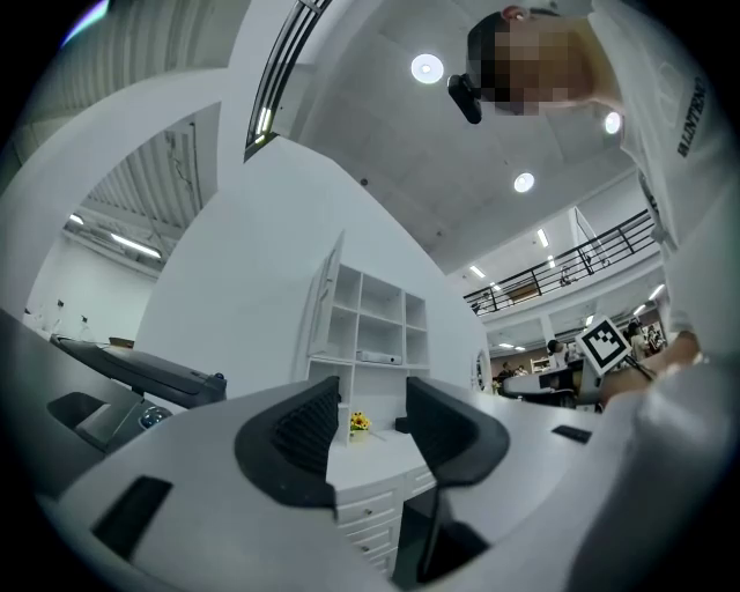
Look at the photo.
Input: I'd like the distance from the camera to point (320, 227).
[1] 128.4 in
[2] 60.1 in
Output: [2]
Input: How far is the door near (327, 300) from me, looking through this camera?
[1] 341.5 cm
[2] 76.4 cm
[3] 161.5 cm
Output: [2]
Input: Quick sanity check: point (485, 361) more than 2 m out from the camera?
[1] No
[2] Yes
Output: [2]
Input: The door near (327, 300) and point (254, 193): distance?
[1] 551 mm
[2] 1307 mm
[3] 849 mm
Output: [2]
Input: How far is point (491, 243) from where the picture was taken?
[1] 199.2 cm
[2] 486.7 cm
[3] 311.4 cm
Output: [2]
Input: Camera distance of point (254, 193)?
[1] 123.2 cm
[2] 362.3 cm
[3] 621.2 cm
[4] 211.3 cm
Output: [1]
